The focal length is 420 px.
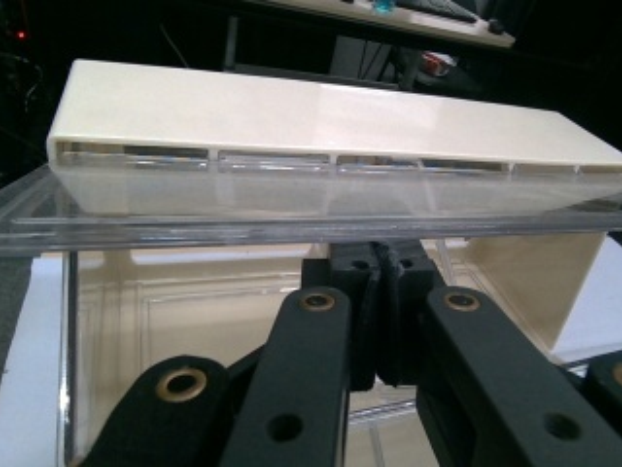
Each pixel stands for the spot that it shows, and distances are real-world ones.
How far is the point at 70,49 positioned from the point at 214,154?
1.537m

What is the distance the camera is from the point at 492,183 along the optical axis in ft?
0.537

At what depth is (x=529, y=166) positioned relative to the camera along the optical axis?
188mm

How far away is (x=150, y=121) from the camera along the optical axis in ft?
0.467

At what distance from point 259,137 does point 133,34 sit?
4.505ft

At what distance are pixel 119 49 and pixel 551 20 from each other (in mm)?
1280

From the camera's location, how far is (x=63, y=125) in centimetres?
12.5

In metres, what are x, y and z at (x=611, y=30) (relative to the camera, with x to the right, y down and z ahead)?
(0.820, -0.556, 1.100)

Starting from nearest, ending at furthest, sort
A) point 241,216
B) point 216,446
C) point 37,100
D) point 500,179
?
point 216,446
point 241,216
point 500,179
point 37,100

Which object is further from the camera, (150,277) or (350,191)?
(150,277)

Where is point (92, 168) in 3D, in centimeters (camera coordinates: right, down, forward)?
(-6.0, -1.8, 11.9)

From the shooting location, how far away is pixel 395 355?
0.271 feet

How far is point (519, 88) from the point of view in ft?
4.195

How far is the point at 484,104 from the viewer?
9.48 inches

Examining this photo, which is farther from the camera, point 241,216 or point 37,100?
point 37,100

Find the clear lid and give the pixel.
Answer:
[311, 209]

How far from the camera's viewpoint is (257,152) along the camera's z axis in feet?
0.469

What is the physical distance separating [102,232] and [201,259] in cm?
17.8
